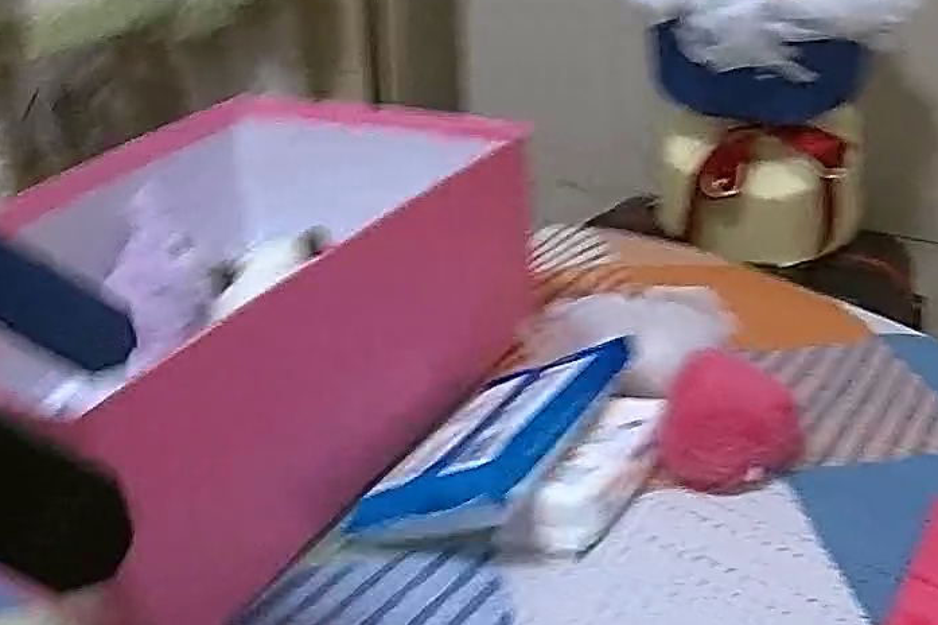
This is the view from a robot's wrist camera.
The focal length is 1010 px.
**After spinning the image a half circle, would the pink box near 250,434 lie right or left of centre?
A. left B. right**
B

**Assuming x increases rightward, does the pink pom-pom have a smaller x-coordinate than the image's centre pixel?
A. no B. yes**
A

